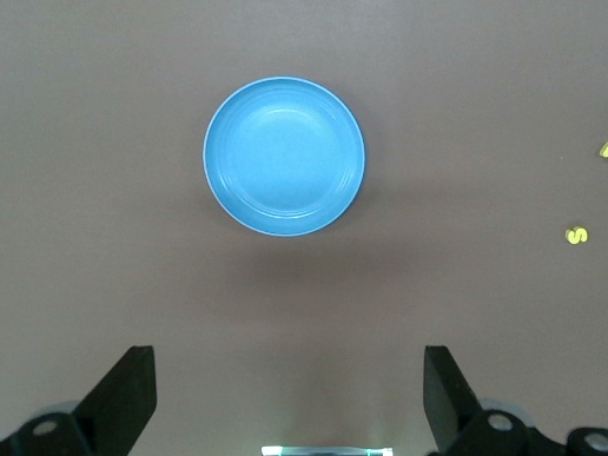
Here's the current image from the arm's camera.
Must the jaws be moved left so they line up with the blue plate at pixel (283, 147)?
Answer:
Yes.
How far is it, along the gripper's heading, from the fingertips to the blue plate at pixel (283, 147) (centimeters)? Round it.
Answer:
~41cm.
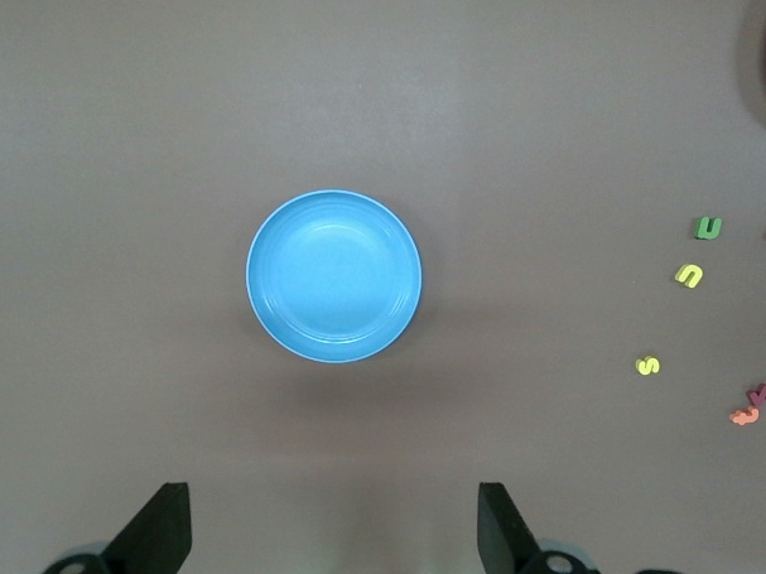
Must the jaws be moved left so they line up with the blue plate at pixel (332, 259)?
Answer:
Yes.
How far is it, along the gripper's heading, from the fingertips to the blue plate at pixel (332, 259) (centimeters)? Round it.
Answer:
~40cm.
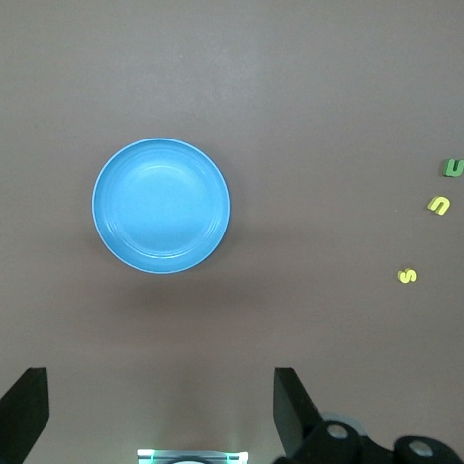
Must the jaws be moved left so they line up with the blue plate at pixel (159, 192)?
Answer:
Yes.
How far is it, along the gripper's heading, from the fingertips to the blue plate at pixel (159, 192) (centimeters)? Round it.
Answer:
~40cm.
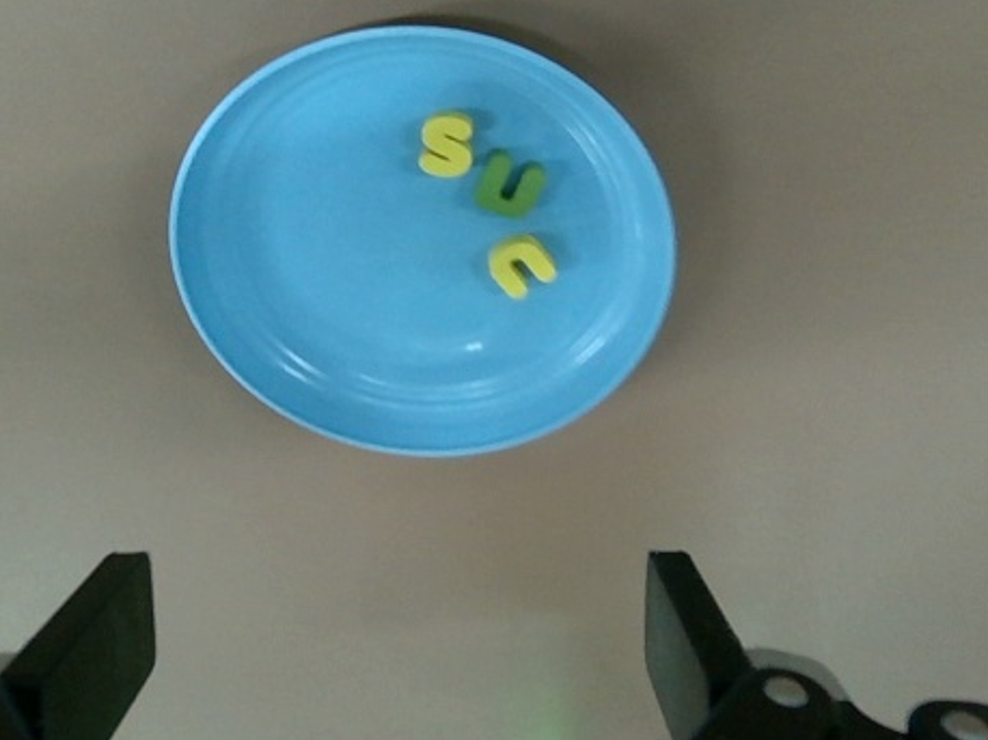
Must the jaws be moved left so they line up with the blue plate at pixel (335, 281)?
Answer:
Yes.
How far is it, along the gripper's heading, from the fingertips to the blue plate at pixel (335, 281) (centimeters)? Round it.
Answer:
~19cm.
